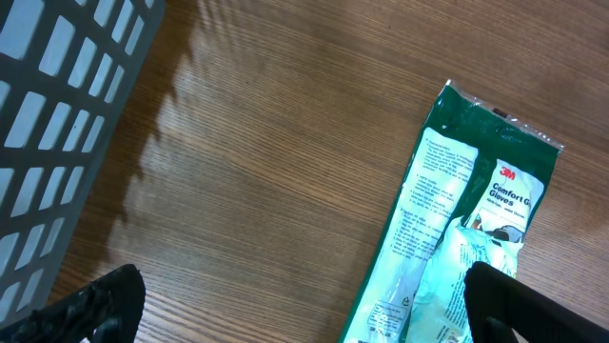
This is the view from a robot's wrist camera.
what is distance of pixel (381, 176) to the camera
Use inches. The depth is 11.1 inches.
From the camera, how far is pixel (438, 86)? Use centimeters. It's 28.9 centimeters away.
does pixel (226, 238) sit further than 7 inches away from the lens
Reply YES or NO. YES
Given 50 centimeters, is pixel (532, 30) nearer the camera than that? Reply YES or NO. YES
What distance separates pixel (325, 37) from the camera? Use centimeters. Approximately 27.8 centimeters.
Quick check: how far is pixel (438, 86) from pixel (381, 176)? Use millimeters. 102 millimeters or so.
